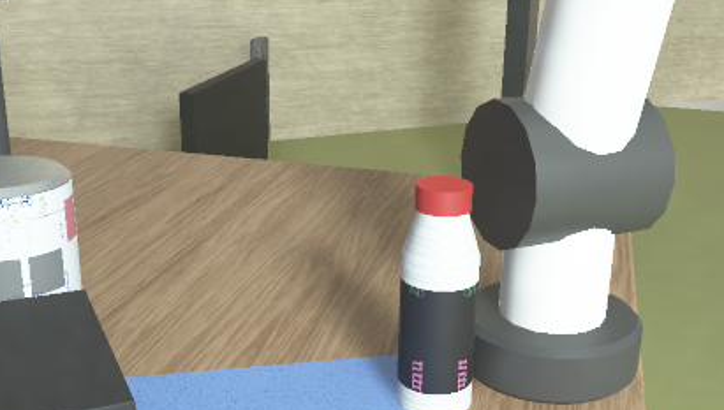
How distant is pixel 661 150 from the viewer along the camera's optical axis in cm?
50.7

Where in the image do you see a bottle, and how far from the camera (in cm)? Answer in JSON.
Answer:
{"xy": [437, 301], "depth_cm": 48.7}

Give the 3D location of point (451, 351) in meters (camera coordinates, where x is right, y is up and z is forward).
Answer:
(0.048, -0.078, 0.497)

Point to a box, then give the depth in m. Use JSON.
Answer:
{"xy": [39, 409], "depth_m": 0.427}

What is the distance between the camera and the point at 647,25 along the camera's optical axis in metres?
0.458

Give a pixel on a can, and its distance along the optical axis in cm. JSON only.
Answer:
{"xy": [2, 229], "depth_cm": 52.8}

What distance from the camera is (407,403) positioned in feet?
1.686

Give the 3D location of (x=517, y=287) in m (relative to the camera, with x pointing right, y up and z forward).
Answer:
(0.089, -0.048, 0.536)

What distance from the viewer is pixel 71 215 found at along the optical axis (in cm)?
56.1

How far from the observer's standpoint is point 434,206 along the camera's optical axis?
47.8cm

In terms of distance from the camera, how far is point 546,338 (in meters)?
0.525

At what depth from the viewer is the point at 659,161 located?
1.665ft

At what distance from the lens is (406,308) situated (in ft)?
1.639
